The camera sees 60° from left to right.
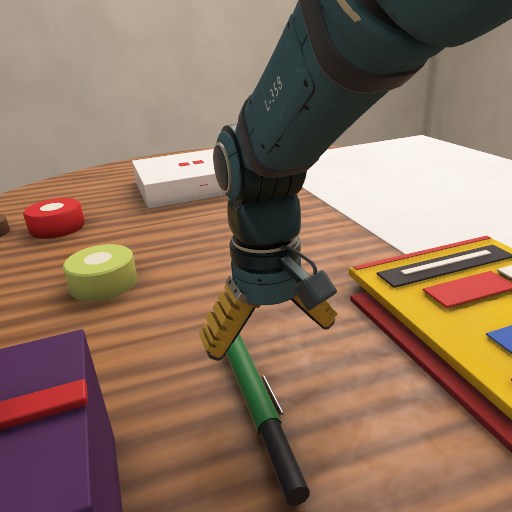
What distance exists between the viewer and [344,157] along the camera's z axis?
1345mm

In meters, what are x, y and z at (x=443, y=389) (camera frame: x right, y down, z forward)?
(0.209, 0.149, 0.497)

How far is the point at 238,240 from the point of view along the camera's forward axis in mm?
422

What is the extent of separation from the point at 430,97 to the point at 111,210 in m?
3.55

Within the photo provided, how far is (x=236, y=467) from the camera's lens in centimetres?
42.4

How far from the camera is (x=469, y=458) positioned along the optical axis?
419mm

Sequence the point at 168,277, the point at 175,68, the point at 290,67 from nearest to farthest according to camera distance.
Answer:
the point at 290,67, the point at 168,277, the point at 175,68

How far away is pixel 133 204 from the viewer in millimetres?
1090

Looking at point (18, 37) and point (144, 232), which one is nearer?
point (144, 232)

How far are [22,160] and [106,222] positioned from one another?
92.78 inches

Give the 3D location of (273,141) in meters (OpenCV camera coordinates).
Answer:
(0.012, -0.076, 0.298)

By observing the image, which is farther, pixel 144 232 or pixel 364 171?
pixel 364 171

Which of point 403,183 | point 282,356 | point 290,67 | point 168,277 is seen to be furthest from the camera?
point 403,183

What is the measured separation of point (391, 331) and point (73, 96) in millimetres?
2912

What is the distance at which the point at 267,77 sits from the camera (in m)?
0.28

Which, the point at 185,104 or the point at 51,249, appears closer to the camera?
the point at 51,249

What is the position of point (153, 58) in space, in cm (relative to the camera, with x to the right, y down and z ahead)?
(-68.0, -131.1, 296.5)

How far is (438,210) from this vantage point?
0.94 m

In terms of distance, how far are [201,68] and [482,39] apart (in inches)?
80.07

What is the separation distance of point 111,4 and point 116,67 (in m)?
0.36

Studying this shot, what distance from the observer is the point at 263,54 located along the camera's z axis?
10.510 feet

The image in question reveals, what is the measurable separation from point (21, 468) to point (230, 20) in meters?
3.26

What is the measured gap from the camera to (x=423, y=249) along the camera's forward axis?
78.9cm
